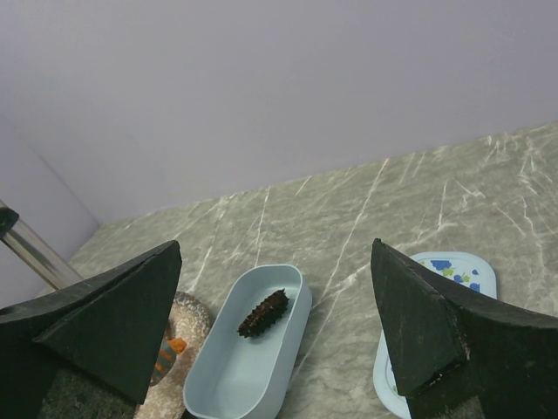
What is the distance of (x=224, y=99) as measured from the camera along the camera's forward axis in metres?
0.627

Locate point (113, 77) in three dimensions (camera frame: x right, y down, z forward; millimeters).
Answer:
(-332, -252, 657)

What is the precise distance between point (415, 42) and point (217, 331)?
47.6 cm

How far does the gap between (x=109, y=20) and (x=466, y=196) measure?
645mm

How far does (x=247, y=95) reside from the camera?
610mm

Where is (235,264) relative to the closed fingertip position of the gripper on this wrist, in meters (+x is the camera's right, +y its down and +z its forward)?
(-0.074, 0.073, 0.402)

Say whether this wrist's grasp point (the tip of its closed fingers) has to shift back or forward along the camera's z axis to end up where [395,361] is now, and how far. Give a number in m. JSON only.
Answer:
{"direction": "back", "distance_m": 0.035}

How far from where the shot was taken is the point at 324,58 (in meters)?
0.536

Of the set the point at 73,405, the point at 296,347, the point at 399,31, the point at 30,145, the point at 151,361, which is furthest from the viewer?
the point at 30,145

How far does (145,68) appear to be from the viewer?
628mm

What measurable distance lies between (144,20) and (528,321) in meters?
0.672

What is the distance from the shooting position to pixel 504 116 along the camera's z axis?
1.710ft

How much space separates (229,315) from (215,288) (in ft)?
0.359

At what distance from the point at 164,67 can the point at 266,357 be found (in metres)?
0.520

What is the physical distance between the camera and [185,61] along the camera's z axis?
59.9cm

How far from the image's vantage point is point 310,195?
620 millimetres

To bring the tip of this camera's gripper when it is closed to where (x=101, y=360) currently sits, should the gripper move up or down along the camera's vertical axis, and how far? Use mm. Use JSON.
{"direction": "down", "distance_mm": 21}

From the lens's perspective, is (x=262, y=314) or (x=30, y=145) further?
(x=30, y=145)

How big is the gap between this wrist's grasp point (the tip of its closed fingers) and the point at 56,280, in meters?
0.264

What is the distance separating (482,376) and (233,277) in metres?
0.487

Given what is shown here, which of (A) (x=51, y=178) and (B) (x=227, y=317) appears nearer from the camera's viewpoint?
(B) (x=227, y=317)

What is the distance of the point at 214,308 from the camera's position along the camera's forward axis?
0.492m

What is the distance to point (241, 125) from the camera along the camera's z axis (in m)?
0.651

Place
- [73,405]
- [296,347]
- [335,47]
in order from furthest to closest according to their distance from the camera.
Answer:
[335,47] → [296,347] → [73,405]

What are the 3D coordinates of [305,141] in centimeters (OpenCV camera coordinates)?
(3.7, -12.2, 63.7)

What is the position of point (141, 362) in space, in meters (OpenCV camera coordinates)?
(-0.047, 0.050, 0.110)

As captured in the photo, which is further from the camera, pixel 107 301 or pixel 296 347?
pixel 296 347
